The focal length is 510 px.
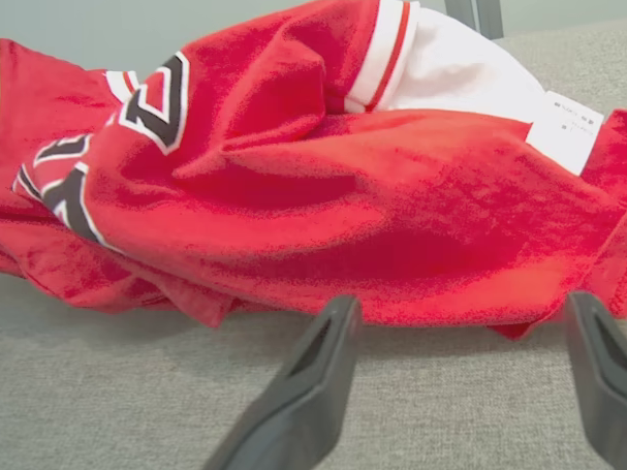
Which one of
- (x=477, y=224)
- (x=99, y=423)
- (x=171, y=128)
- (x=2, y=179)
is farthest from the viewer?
(x=2, y=179)

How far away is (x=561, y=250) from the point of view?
177mm

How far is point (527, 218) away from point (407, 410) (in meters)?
0.084

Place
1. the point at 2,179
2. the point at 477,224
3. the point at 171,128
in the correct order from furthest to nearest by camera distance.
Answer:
the point at 2,179 → the point at 171,128 → the point at 477,224

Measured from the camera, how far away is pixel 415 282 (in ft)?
0.616

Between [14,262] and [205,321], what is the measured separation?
0.338ft

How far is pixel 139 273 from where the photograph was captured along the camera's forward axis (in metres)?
0.216

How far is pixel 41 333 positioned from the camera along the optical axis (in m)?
0.300

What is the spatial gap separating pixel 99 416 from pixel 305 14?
7.58 inches

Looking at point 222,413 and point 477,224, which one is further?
point 222,413

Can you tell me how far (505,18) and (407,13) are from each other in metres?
0.558

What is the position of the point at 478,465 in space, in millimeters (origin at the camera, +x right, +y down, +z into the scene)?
(55, 79, 161)

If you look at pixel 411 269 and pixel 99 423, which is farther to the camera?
pixel 99 423

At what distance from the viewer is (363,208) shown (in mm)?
181

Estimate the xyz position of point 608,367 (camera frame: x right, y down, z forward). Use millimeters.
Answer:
(48, 22, 74)

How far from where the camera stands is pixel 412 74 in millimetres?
229

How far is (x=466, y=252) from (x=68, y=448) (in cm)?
18.7

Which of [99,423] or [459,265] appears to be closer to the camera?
[459,265]

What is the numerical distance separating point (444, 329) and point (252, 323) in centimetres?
9.0

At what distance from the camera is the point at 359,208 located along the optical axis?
0.595 ft

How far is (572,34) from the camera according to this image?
1.233ft

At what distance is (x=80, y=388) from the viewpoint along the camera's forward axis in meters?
0.260

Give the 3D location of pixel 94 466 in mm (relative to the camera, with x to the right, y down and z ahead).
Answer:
(-88, 95, 226)
